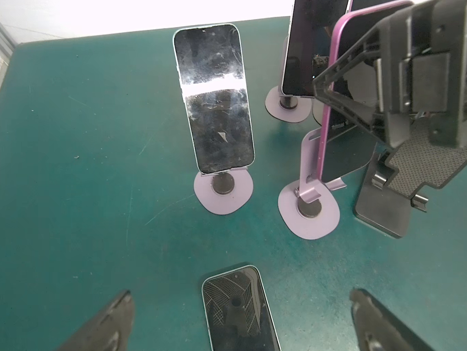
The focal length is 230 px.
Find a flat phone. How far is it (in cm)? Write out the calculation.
Position in the image: (244, 332)
Edge pixels: (210, 341), (273, 324)
Span in the image = √((273 - 210)² + (341 - 324)²) = 65 px
True span ≈ 7.2 cm
Distance from the camera = focal length · true span / span in the image = 230 · 7.2 / 65 = 25.5 cm
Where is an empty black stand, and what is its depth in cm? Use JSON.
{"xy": [413, 176], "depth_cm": 28.0}
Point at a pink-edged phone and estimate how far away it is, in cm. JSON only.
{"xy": [326, 126], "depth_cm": 21.4}
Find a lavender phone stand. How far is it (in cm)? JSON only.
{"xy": [307, 211], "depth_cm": 32.0}
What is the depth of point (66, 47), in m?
0.48
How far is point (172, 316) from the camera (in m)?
0.26
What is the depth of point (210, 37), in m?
0.24
